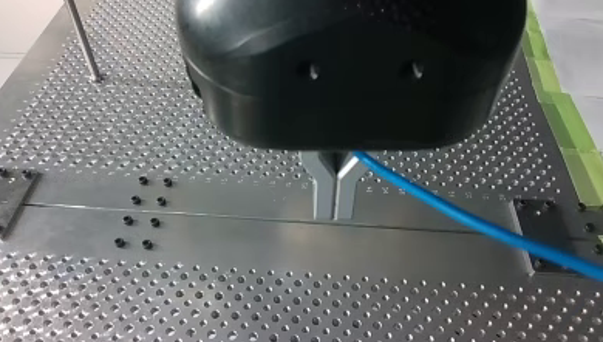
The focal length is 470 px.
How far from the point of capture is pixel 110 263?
1.632 ft

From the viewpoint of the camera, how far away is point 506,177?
595 mm

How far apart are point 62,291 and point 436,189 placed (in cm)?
43.4

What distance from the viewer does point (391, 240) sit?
0.527 meters

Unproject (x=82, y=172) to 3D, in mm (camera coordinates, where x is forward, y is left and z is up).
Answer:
(583, 271, -2)

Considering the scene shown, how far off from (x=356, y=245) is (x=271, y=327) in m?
0.133

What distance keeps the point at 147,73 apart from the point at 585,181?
624 mm

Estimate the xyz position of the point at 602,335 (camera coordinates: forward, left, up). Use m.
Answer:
(0.458, -0.295, -0.161)

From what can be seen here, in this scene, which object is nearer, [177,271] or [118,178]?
[177,271]

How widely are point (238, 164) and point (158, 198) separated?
10.7cm

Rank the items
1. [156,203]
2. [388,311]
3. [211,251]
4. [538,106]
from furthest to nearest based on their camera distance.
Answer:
[538,106]
[156,203]
[211,251]
[388,311]

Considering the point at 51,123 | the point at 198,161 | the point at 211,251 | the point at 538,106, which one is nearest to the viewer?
the point at 211,251

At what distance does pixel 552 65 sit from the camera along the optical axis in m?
0.759

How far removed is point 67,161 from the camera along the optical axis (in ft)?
1.951

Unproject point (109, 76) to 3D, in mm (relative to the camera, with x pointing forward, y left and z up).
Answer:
(712, 289, 142)

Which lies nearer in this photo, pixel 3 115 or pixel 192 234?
pixel 192 234

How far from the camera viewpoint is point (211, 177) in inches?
22.97

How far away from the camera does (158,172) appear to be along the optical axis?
58.7cm

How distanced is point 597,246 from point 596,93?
0.297 m

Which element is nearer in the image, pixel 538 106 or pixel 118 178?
pixel 118 178

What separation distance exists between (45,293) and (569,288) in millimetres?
540

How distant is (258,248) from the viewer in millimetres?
516

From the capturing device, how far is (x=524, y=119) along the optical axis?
26.31 inches
